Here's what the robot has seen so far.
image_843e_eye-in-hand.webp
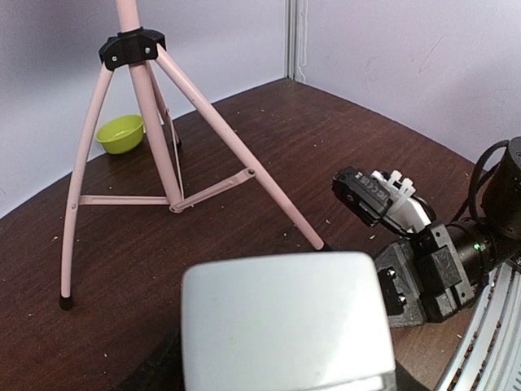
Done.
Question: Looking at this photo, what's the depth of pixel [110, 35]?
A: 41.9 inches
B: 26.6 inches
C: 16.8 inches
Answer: C: 16.8 inches

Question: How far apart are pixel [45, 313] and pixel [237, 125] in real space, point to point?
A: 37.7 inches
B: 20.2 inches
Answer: B: 20.2 inches

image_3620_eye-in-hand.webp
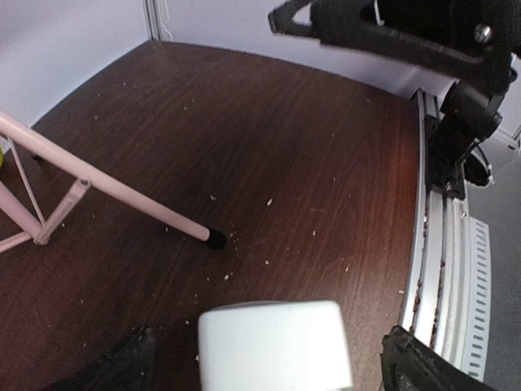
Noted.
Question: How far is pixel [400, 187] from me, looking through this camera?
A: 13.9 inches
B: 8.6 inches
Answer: A: 13.9 inches

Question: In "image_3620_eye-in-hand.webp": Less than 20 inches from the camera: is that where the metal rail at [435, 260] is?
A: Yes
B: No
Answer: A: Yes

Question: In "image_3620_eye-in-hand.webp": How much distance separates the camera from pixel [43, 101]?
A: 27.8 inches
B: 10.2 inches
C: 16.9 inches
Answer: C: 16.9 inches

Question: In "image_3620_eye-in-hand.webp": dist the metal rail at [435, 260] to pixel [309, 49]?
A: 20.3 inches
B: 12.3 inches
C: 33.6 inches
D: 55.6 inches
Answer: A: 20.3 inches

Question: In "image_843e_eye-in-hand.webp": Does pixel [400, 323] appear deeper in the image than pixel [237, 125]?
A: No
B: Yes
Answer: A: No

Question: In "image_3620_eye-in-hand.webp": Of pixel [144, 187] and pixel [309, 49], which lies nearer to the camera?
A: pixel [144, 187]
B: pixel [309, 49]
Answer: A: pixel [144, 187]

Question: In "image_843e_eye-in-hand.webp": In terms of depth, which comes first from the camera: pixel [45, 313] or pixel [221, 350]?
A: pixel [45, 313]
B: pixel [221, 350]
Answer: B: pixel [221, 350]

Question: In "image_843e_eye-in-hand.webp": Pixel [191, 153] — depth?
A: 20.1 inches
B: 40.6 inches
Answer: A: 20.1 inches

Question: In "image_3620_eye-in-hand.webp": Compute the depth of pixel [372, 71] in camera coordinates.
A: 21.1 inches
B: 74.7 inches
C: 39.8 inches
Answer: A: 21.1 inches

